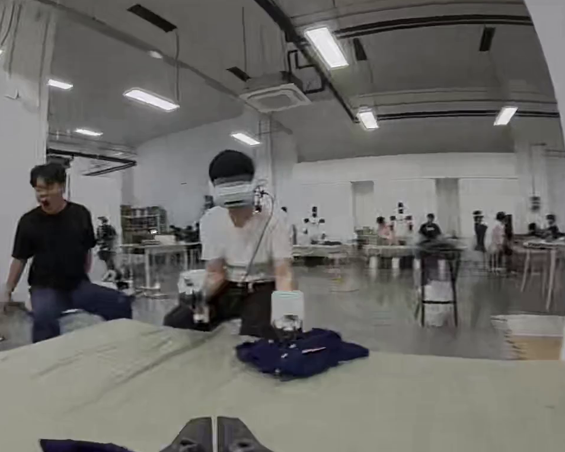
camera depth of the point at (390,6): 5.19 metres
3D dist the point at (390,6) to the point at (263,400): 6.58 metres
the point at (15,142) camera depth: 3.52 metres
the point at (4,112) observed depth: 3.36 metres
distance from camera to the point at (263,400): 0.71 metres
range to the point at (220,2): 5.44 metres
